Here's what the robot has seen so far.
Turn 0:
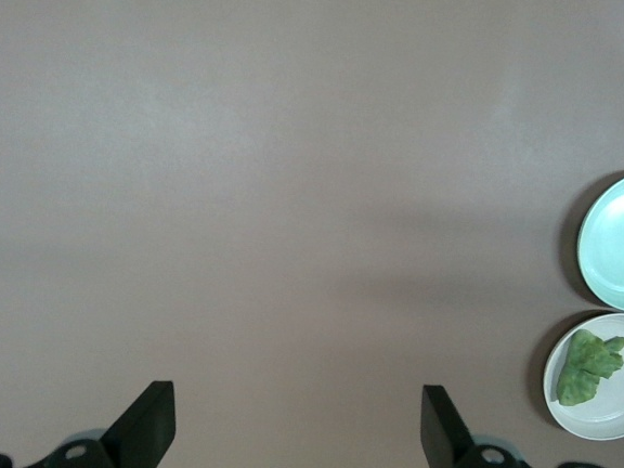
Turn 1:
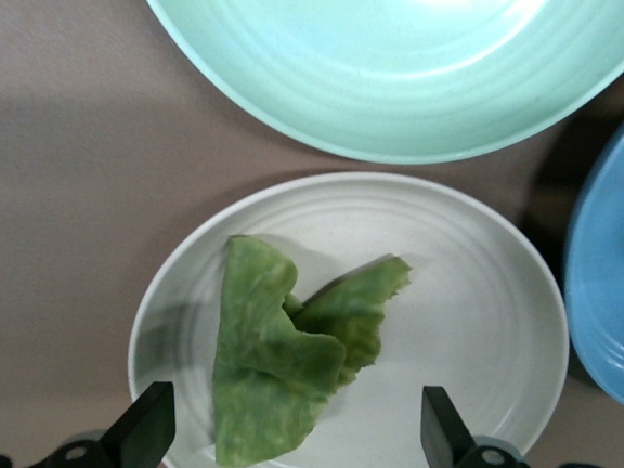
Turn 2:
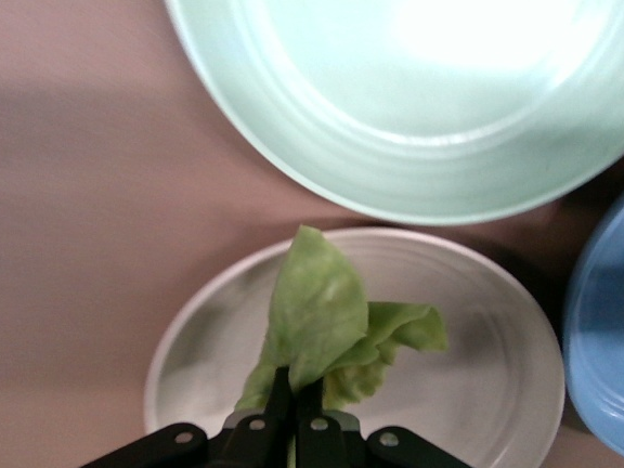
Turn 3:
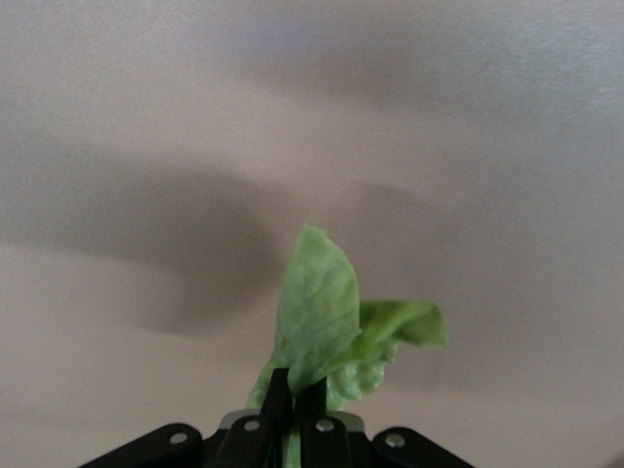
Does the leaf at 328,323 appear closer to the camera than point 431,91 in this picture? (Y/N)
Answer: Y.
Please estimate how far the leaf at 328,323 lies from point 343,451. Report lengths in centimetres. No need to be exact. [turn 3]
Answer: 5 centimetres.
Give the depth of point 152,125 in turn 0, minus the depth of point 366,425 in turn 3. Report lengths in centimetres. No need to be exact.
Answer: 25 centimetres.
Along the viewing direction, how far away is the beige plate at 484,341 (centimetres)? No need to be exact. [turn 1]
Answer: 20 centimetres.
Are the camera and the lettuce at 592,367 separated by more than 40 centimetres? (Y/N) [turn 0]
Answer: Y.
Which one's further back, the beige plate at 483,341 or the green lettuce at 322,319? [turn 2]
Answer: The beige plate.
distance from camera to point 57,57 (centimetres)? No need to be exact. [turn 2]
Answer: 17 centimetres.
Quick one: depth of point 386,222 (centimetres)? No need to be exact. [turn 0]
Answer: 57 centimetres.
